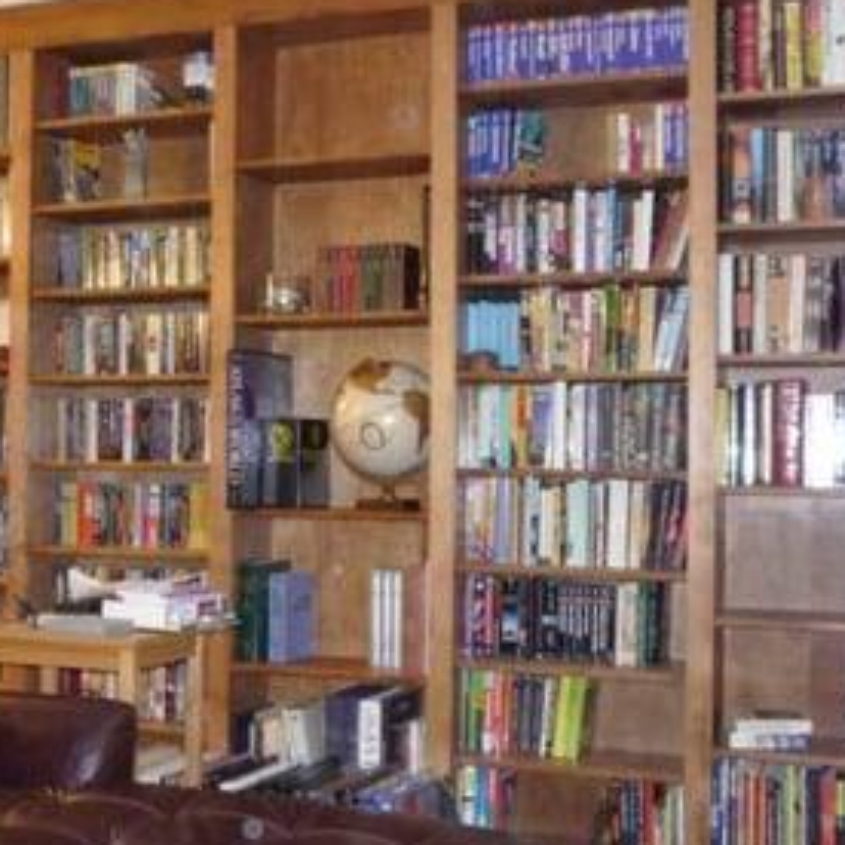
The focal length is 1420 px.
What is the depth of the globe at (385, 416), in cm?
363.7
